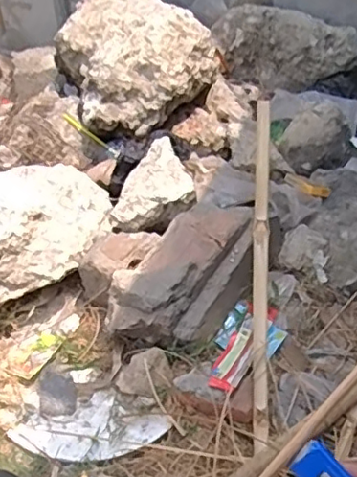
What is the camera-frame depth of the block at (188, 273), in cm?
106.7
